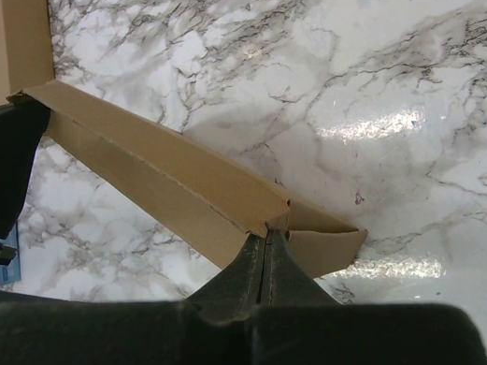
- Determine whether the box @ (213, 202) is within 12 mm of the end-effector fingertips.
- No
